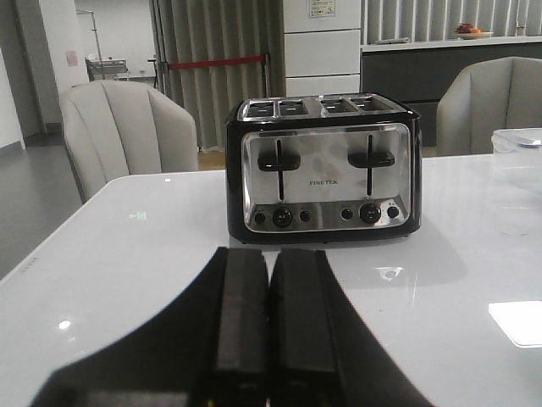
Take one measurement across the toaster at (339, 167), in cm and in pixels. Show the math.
True size ≈ 24.8 cm
Edge pixels: (226, 173), (420, 164)
Size in the image = √((420 - 226)² + (173 - 164)²) = 194 px
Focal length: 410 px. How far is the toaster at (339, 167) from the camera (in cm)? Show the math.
Distance from the camera = focal length · true size / size in the image = 410 · 24.8 / 194 = 52.4 cm
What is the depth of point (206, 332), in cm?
7.8
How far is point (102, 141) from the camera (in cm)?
139.4
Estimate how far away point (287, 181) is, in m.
0.535
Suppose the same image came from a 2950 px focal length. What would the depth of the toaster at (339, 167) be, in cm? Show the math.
Distance from the camera = focal length · true size / size in the image = 2950 · 24.8 / 194 = 377.1 cm
